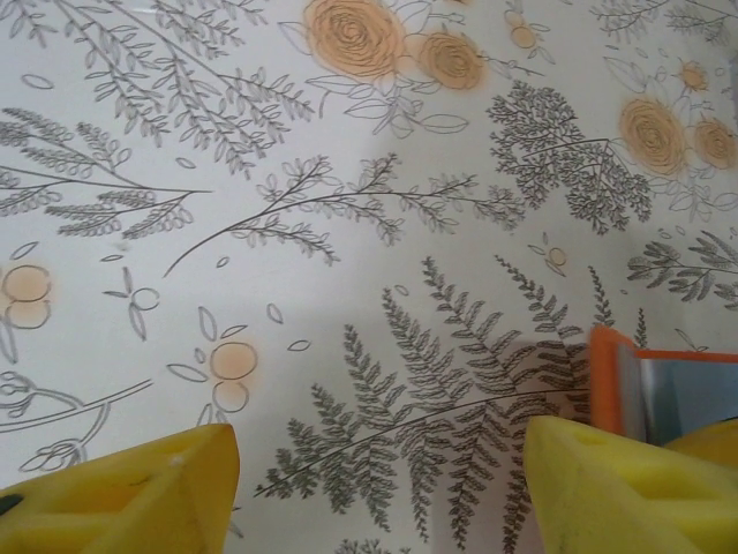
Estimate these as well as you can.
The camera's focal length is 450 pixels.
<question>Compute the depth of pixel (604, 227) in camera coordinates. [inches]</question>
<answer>It's 7.4 in away.</answer>
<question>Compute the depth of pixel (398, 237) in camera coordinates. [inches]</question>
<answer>It's 6.2 in away.</answer>
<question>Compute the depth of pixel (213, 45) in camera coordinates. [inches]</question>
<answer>It's 6.0 in away.</answer>
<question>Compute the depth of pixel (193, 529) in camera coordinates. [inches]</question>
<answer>It's 2.9 in away.</answer>
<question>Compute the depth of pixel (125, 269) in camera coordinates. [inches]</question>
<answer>It's 5.0 in away.</answer>
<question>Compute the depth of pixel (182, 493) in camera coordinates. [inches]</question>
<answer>It's 2.7 in away.</answer>
